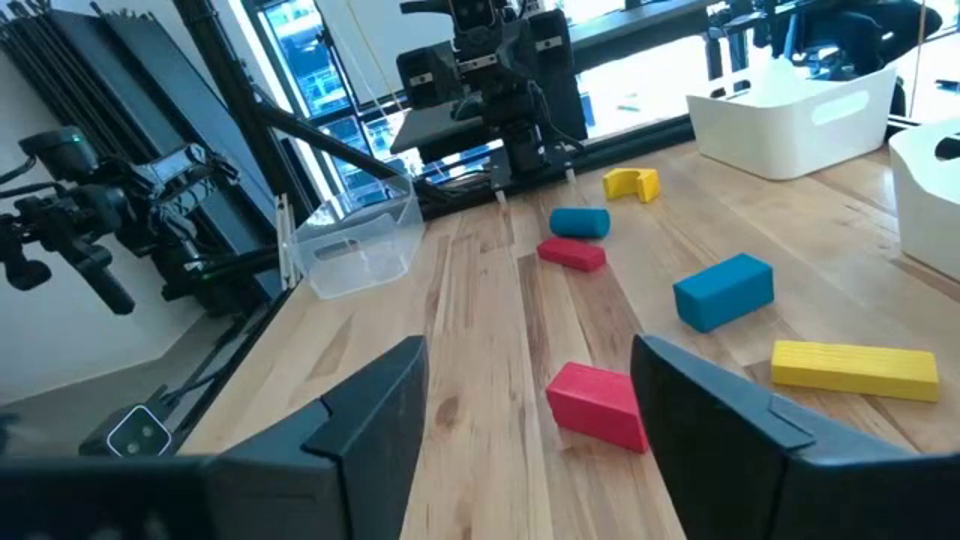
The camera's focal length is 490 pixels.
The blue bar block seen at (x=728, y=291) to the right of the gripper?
Yes
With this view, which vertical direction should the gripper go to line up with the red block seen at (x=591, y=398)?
Down
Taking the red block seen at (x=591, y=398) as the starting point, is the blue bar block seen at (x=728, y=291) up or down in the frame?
Up
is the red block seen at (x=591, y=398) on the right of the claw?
Yes
